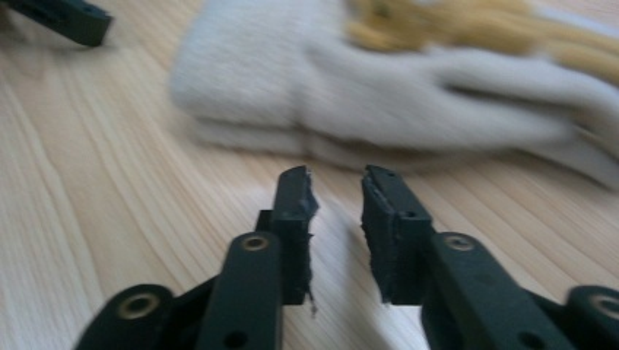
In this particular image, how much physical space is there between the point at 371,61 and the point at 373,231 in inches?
2.44

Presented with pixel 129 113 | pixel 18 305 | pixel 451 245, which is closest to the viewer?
pixel 451 245

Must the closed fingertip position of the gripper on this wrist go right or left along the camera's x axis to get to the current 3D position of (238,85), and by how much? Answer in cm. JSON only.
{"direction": "left", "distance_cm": 3.6}

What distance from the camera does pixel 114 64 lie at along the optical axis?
0.173 meters

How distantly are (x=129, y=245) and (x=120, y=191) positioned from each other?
0.026 m

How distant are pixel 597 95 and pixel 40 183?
0.716ft

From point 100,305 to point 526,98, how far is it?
0.552 ft

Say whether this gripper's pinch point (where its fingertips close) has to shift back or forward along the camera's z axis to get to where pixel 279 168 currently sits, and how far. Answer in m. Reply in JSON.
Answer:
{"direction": "forward", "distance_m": 0.025}

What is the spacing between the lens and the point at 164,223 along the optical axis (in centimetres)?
12.5

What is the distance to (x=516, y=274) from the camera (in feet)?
0.368

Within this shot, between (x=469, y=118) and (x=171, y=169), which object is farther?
(x=171, y=169)

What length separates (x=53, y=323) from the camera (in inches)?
4.19

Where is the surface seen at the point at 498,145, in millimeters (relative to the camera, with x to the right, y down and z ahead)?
(72, -11, 120)

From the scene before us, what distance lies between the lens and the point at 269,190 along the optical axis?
13.2 cm

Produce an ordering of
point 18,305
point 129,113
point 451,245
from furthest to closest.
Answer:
1. point 129,113
2. point 18,305
3. point 451,245

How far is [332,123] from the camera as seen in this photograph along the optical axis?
0.396 feet

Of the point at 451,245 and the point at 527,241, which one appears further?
the point at 527,241

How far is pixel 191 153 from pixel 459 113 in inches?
4.37

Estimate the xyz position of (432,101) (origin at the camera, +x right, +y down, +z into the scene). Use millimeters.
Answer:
(44, -26, 113)

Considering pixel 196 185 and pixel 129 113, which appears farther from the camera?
pixel 129 113

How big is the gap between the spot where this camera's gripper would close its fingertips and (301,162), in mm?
31

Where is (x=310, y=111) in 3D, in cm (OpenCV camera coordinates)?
(0.0, -2.4, 12.1)

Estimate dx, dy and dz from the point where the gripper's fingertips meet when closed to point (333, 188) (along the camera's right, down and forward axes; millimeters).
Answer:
(1, -1, 17)

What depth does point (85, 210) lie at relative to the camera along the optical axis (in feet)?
0.420

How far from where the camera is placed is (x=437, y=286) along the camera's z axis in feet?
0.216

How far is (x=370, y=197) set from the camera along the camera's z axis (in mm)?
90
